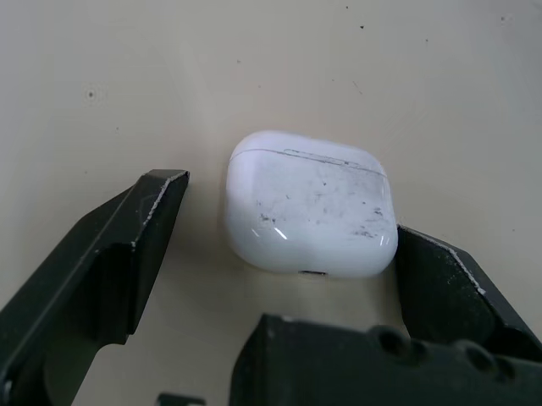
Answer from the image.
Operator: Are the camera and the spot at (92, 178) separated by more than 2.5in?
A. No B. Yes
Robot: B
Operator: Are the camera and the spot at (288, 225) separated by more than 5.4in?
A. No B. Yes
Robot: A
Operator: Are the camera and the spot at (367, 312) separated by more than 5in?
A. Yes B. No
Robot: B
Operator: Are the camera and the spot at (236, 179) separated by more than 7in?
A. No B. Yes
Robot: A
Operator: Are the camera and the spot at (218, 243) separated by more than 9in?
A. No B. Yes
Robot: A
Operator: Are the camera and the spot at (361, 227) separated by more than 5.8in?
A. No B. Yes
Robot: A
